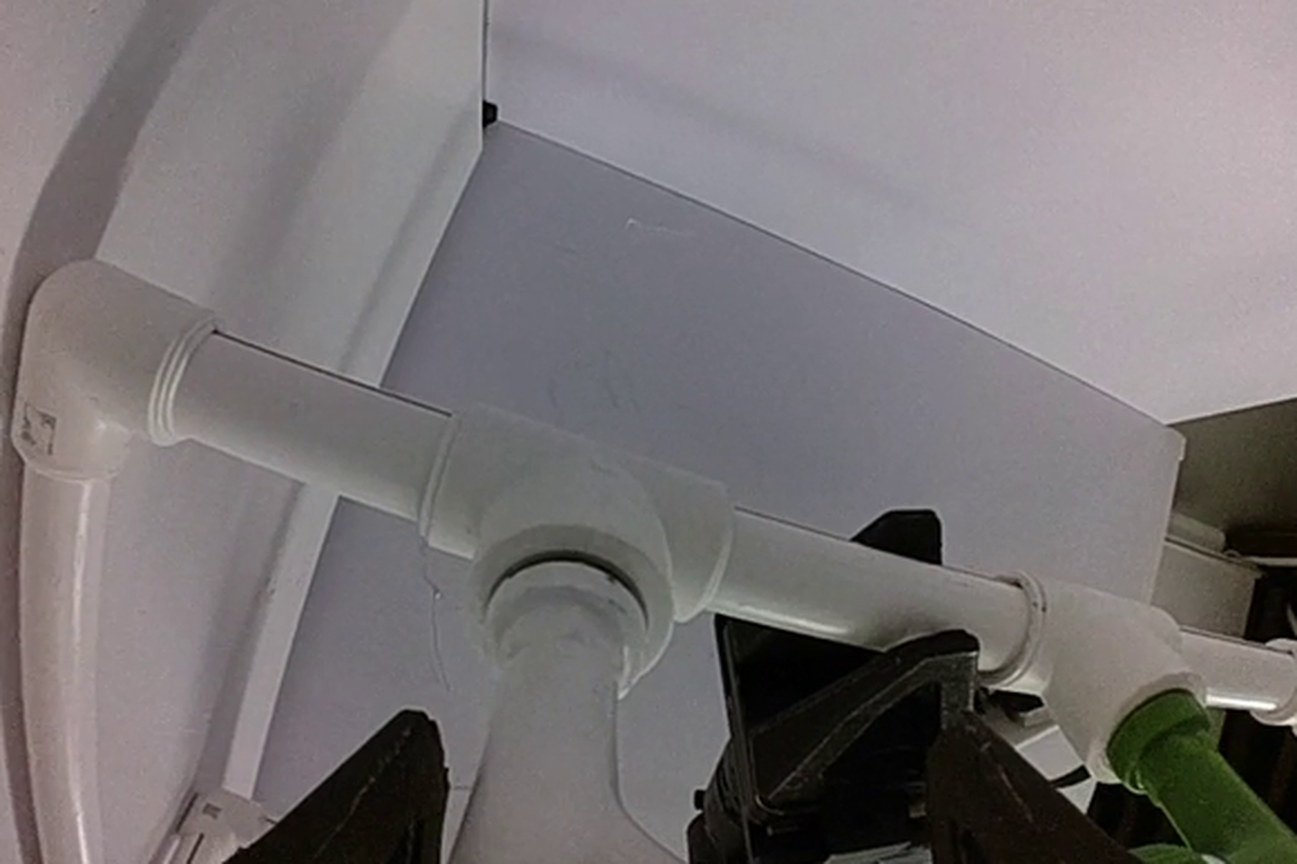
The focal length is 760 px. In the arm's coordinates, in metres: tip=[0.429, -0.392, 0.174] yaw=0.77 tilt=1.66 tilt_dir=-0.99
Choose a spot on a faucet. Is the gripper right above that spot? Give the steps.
Faucet: at (561, 733)
Going straight down, the gripper lands at: (697, 745)
Error right in the picture ~ -0.001 m
Error up in the picture ~ 0.002 m
Picture right, in the arm's axes = (cos(yaw), sin(yaw)) = (cos(0.77), sin(0.77)) = (0.718, 0.696)
Picture up, in the arm's axes = (-sin(yaw), cos(yaw)) = (-0.696, 0.718)
Move = error right * picture right + error up * picture up = -0.001 * (0.718, 0.696) + 0.002 * (-0.696, 0.718) = (-0.002, 0.001) m
Target = tip + move = (0.429, -0.392) + (-0.002, 0.001) = (0.427, -0.391) m
Length of the move = sqrt((-0.002)**2 + 0.001**2) = 0.002 m
Lined up (within 0.02 m)? 0.002 < 0.02, so yes
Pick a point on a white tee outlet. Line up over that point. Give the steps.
White tee outlet: at (585, 530)
Going straight down, the gripper lands at: (697, 745)
Error right in the picture ~ -0.009 m
Error up in the picture ~ -0.040 m, ignoring height (the point only appears above the landing spot because of the viewpoint)
Picture right, in the arm's axes = (cos(yaw), sin(yaw)) = (cos(0.77), sin(0.77)) = (0.718, 0.696)
Picture up, in the arm's axes = (-sin(yaw), cos(yaw)) = (-0.696, 0.718)
Move = error right * picture right + error up * picture up = -0.009 * (0.718, 0.696) + (-0.040) * (-0.696, 0.718) = (0.021, -0.035) m
Target = tip + move = (0.429, -0.392) + (0.021, -0.035) = (0.450, -0.427) m
Length of the move = sqrt(0.021**2 + (-0.035)**2) = 0.041 m
Lined up to begin with (within 0.02 m)? 0.041 >= 0.02, so no
